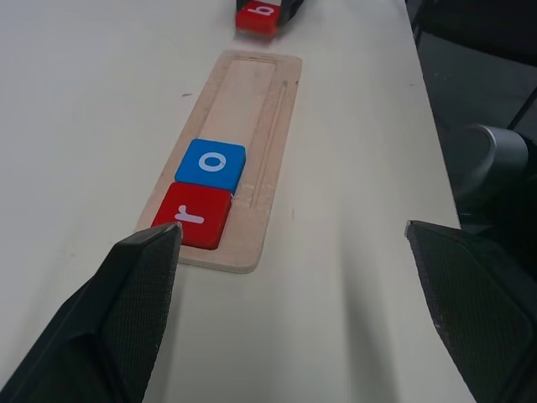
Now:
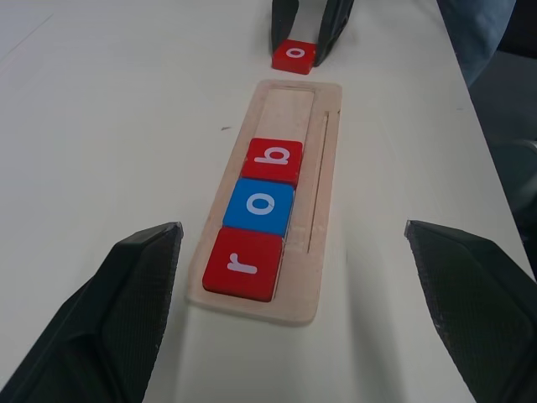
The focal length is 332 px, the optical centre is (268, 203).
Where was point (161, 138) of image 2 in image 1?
[121, 102]
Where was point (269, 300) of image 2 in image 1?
[215, 248]
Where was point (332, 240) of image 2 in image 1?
[280, 198]
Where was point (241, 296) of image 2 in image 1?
[187, 244]
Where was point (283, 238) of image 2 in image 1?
[232, 194]
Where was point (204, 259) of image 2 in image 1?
[154, 211]
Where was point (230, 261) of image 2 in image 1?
[178, 212]
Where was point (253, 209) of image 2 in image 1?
[205, 166]
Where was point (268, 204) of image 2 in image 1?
[219, 162]
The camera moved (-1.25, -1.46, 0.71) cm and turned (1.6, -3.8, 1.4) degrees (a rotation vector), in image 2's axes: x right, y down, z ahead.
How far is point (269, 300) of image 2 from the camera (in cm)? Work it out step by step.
Same point in image 1: (215, 248)
Lens distortion: small
With the camera's turn undone = (215, 248) rotated by (-1.6, 3.8, -1.4) degrees = (238, 258)
Parallax in y = 258 - 300 = -42 px
Pixels from centre = 258 - 203 = 55 px
Depth = (focal length * move down - pixels from centre * move ahead) / parallax = (332 * (-1.46) - 55 * 0.71) / (-42) = (-484.72 - 39.05) / (-42) = -523.77 / (-42) = 12.5 cm
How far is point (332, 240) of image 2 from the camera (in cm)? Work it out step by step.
Same point in image 1: (280, 198)
Lens distortion: small
With the camera's turn undone = (280, 198) rotated by (-1.6, 3.8, -1.4) degrees = (302, 207)
Parallax in y = 207 - 240 = -33 px
Pixels from centre = 207 - 203 = 4 px
Depth = (focal length * move down - pixels from centre * move ahead) / parallax = (332 * (-1.46) - 4 * 0.71) / (-33) = (-484.72 - 2.84) / (-33) = -487.56 / (-33) = 14.8 cm
